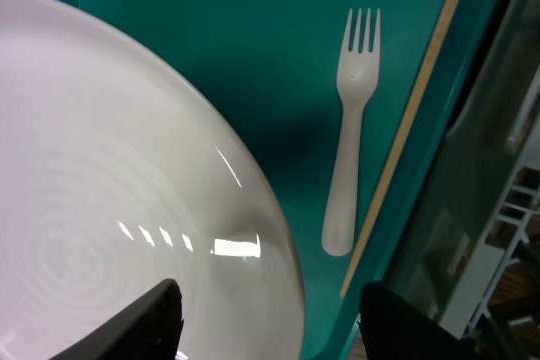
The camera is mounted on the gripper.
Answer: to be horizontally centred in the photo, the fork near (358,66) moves left.
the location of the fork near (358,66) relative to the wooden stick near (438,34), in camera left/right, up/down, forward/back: 4 centimetres to the left, 1 centimetre down and 1 centimetre forward
